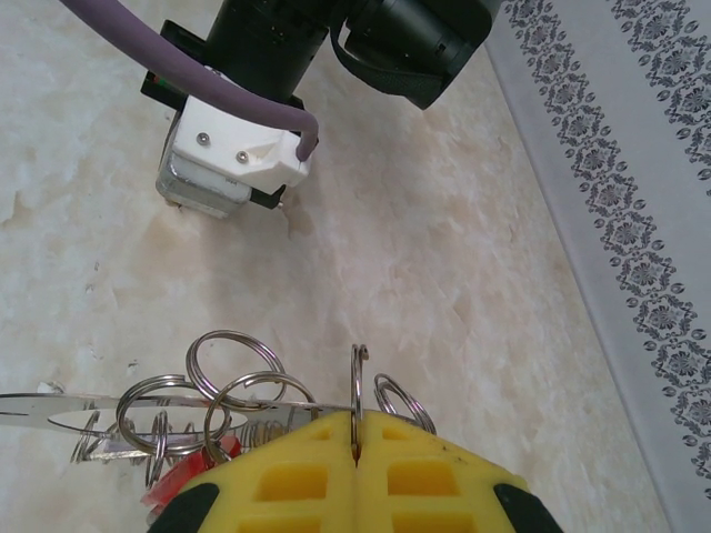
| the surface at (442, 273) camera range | 45.5 cm. |
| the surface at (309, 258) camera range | 36.7 cm. |
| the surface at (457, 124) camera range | 58.9 cm. |
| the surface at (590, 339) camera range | 57.1 cm. |
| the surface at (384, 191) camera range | 45.3 cm. |
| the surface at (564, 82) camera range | 67.1 cm. |
